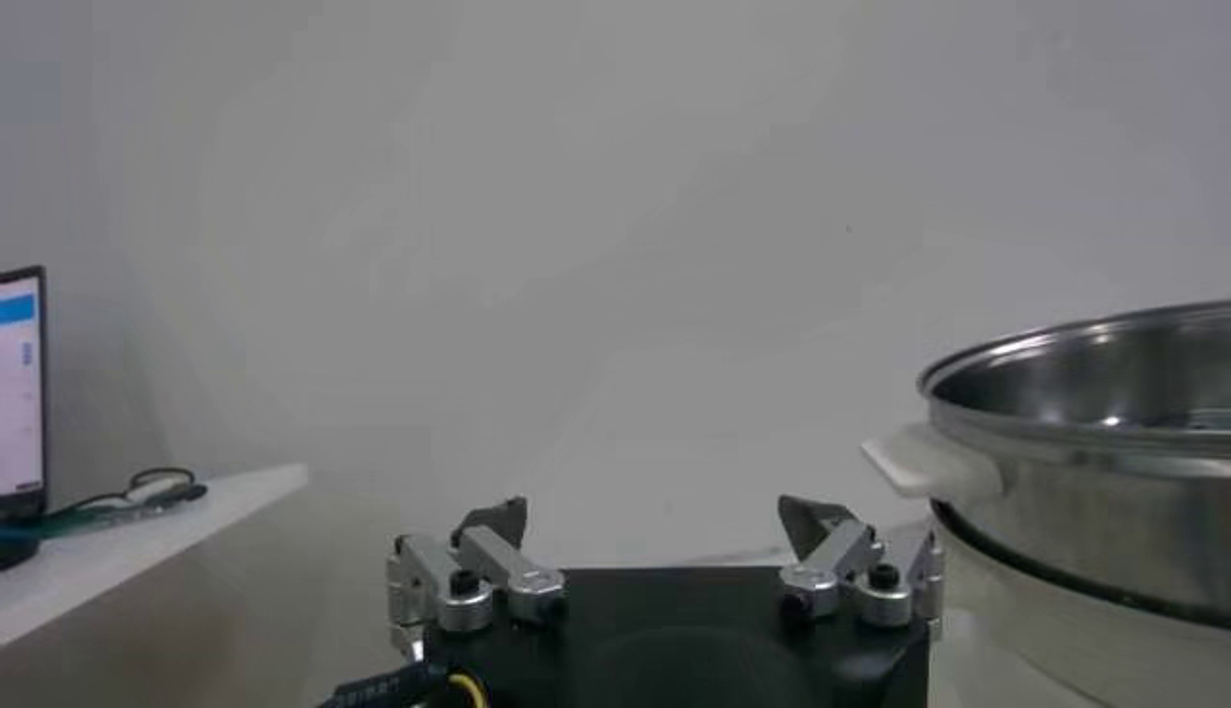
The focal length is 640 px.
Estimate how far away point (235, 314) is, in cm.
68.6
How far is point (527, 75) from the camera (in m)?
0.637
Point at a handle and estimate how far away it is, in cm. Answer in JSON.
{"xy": [929, 466], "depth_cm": 30.0}
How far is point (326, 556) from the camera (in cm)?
71.5
